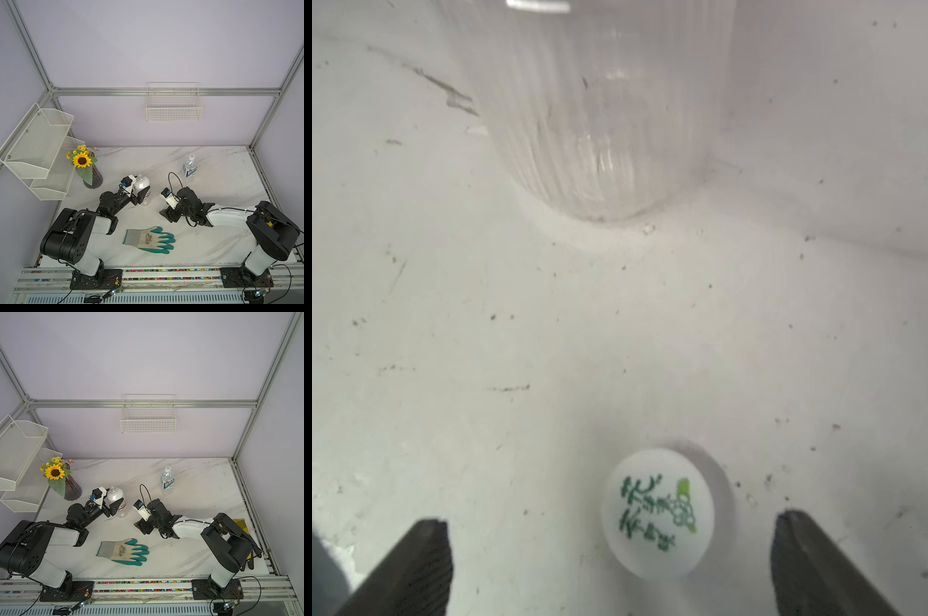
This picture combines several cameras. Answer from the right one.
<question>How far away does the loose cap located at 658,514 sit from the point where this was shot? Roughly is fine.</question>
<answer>13cm</answer>
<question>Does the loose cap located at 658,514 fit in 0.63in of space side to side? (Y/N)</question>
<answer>N</answer>
